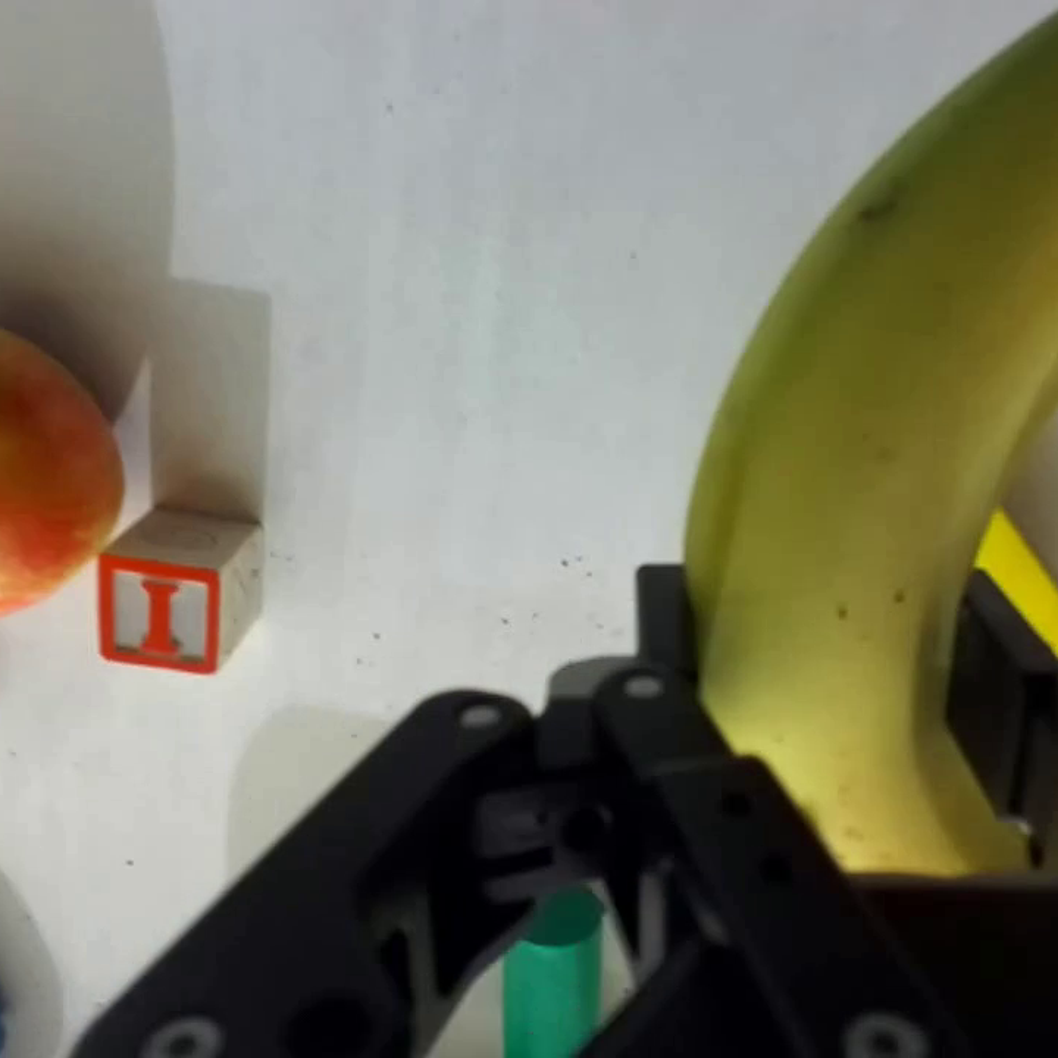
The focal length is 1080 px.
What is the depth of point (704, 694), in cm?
15.2
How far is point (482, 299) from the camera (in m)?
0.261
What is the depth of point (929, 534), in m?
0.142
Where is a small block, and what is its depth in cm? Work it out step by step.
Location: (182, 567)
Edges: (99, 579), (262, 601)
Size in pixels = √((262 − 99)² + (601 − 579)²) = 164 px
Physical size ≈ 4.1 cm
Depth = focal length × physical size / size in pixels = 1080 × 4.1 / 164 = 27.0 cm
